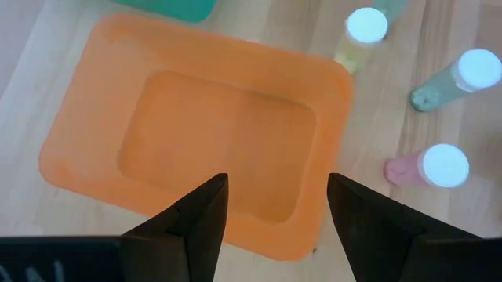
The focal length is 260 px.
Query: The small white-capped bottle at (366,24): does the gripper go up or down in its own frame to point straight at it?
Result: up
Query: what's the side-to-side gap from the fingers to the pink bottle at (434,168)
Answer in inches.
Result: 3.9 in right
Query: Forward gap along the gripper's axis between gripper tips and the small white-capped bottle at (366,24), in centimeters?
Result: 9.2 cm
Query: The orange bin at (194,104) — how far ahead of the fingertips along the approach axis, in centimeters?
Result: 13.8 cm
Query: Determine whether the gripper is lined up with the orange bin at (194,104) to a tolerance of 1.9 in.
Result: no
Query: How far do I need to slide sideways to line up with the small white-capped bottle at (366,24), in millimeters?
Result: 67 mm right
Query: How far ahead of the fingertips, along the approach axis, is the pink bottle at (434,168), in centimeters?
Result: 4.2 cm
